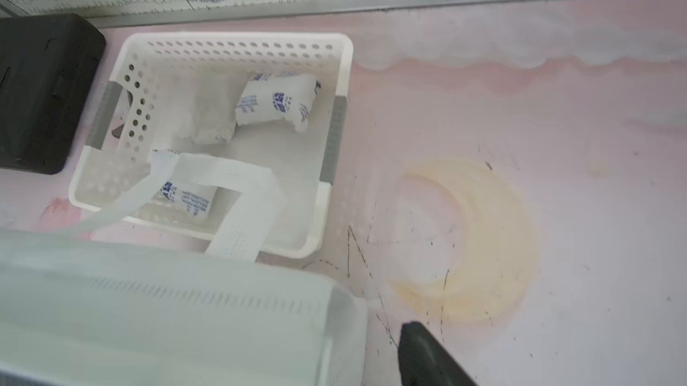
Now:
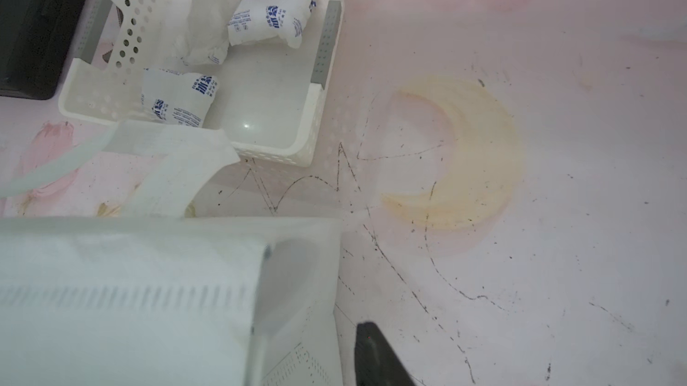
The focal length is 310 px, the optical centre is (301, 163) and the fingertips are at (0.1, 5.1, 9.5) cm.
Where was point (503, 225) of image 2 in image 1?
[521, 318]
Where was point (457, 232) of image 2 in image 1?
[474, 325]
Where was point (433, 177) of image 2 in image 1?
[446, 265]
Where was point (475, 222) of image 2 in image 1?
[492, 316]
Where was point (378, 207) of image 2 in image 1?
[391, 296]
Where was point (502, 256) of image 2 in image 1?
[521, 354]
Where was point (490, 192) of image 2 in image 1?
[505, 282]
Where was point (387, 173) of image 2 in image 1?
[399, 259]
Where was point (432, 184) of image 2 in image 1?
[445, 272]
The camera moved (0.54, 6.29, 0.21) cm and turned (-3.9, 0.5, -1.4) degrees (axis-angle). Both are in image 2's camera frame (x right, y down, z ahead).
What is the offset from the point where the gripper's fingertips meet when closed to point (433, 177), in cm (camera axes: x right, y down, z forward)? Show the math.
Match in image 1: (446, 265)
Lens distortion: small, but non-square pixels can throw off triangulation
Depth by eye ~ 31.0 cm
Right of the camera = (x - centre x) * depth / focal length = (433 - 301) * 31.0 / 310 = 13.2 cm
Down from the camera = (y - centre y) * depth / focal length = (177 - 163) * 31.0 / 310 = 1.4 cm
From the fingertips = (right, down, depth) - fingertips = (13.2, 1.4, 31.0) - (0.1, 5.1, 9.5) = (13.1, -3.7, 21.5) cm
Between the fingers? no
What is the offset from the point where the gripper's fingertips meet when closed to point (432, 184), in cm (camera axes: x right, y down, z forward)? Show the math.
Match in image 1: (445, 272)
Lens distortion: small, but non-square pixels can throw off triangulation
Depth by eye ~ 30.9 cm
Right of the camera ~ 13.1 cm
Down from the camera ~ 1.9 cm
From the fingertips = (right, down, depth) - fingertips = (13.1, 1.9, 30.9) - (0.1, 5.1, 9.5) = (13.0, -3.2, 21.4) cm
Between the fingers? no
